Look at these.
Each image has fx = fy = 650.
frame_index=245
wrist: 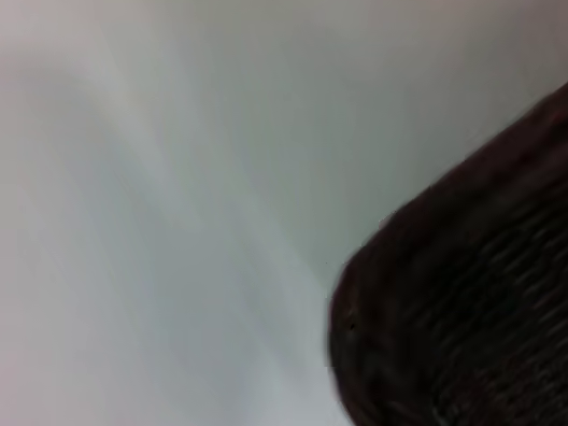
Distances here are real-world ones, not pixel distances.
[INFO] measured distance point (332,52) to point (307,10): 0.8 inches
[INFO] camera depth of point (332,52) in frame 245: 10.5 inches
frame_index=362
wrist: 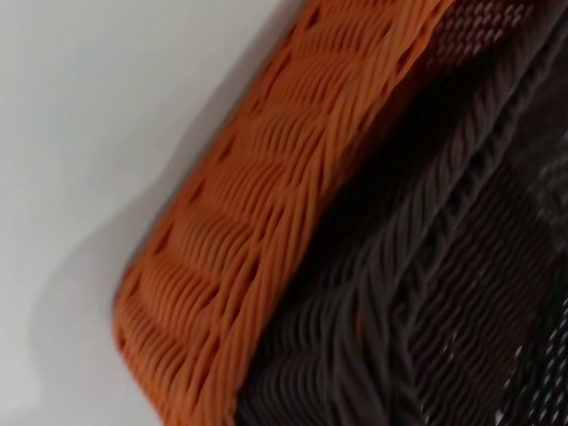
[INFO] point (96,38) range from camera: 9.5 inches
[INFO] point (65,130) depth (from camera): 9.5 inches
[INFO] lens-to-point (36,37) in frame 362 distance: 8.8 inches
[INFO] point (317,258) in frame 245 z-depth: 11.2 inches
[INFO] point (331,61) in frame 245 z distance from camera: 10.5 inches
